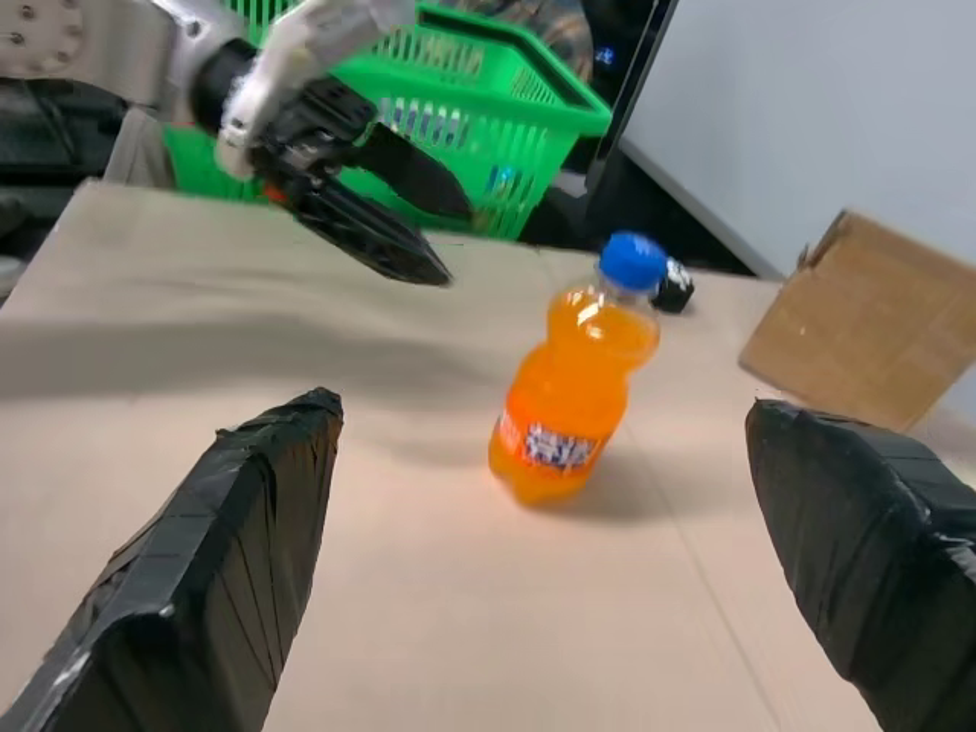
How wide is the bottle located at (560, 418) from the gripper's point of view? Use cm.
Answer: 5.1 cm
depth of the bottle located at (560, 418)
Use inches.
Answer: Somewhere near 11.9 in.
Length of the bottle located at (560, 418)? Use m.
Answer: 0.154 m end to end.
